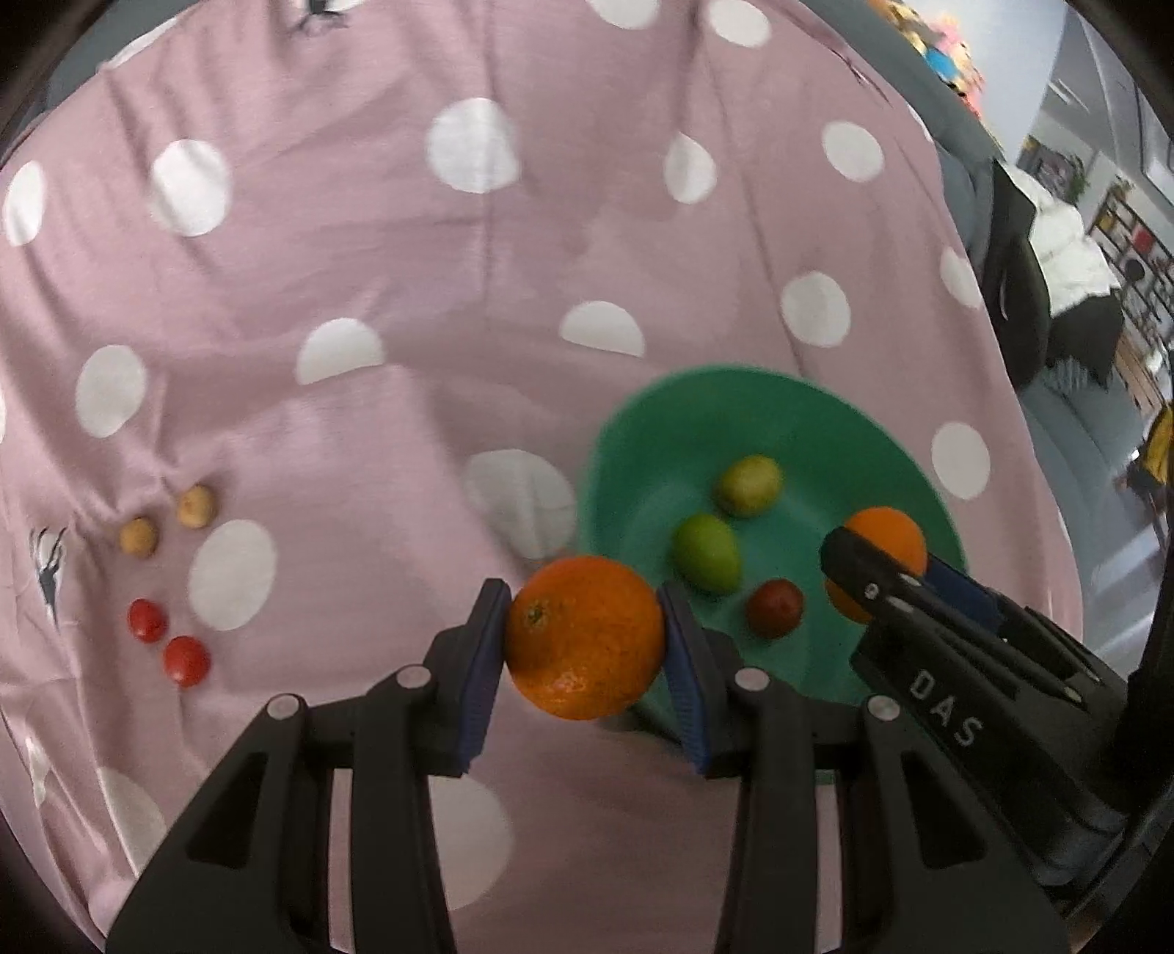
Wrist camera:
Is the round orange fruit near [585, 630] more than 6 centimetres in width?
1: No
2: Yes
1
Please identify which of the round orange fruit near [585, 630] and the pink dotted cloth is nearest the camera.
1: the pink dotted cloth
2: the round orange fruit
2
